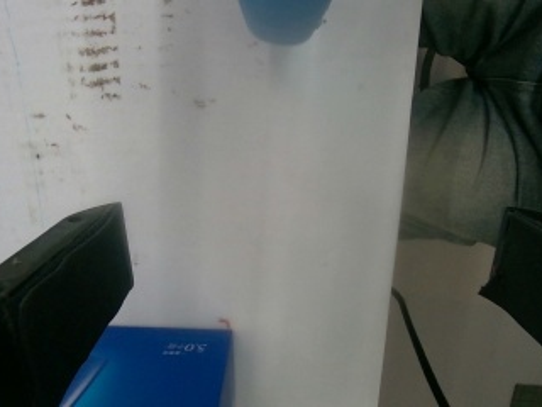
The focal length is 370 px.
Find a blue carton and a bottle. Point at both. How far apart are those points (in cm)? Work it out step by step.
Blue carton: pixel (160, 370), depth ≈ 27.6 cm
Bottle: pixel (282, 17), depth ≈ 26.6 cm
Gap in the image plane ≈ 27.6 cm
Depth gap = 27.6 − 26.6 = 1.0 cm
Distance = √(gap in the image plane² + depth gap²) = √(27.6² + 1.0²) = 27.6 cm
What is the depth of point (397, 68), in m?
0.275
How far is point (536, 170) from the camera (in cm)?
37.8
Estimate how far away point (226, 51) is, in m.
0.272
